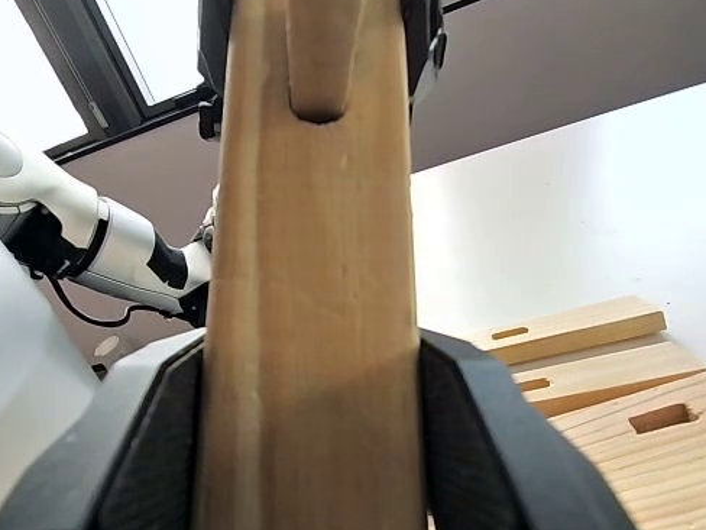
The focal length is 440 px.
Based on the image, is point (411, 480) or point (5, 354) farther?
point (5, 354)

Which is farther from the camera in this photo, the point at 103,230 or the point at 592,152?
the point at 592,152

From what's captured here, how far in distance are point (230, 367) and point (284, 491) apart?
0.080 ft

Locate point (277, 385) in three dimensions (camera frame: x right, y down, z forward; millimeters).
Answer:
(-14, 22, 79)

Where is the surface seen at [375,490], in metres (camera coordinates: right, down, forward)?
(0.004, 0.039, 0.074)

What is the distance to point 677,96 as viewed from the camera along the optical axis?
2.510 ft

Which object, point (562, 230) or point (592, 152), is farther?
point (592, 152)

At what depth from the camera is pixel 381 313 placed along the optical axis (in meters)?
0.086

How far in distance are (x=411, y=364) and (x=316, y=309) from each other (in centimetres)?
2.1

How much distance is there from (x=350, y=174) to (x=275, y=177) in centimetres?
1.6

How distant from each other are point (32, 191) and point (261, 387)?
35.6 centimetres

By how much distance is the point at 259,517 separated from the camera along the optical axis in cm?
7.0

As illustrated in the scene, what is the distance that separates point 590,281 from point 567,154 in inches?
13.41

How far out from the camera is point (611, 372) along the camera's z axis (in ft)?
1.027

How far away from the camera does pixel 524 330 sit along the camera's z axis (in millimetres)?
379

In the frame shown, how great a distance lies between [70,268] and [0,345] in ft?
0.612

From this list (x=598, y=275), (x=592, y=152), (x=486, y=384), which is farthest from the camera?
(x=592, y=152)

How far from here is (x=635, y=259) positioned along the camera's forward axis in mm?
446

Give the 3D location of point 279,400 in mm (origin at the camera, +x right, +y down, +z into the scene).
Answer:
(-14, 25, 78)

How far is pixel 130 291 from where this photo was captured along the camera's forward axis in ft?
1.372

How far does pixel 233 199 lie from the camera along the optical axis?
0.308 feet

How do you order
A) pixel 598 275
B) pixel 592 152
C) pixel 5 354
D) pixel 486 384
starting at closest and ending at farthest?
pixel 486 384 < pixel 5 354 < pixel 598 275 < pixel 592 152

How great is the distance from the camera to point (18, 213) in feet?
1.096
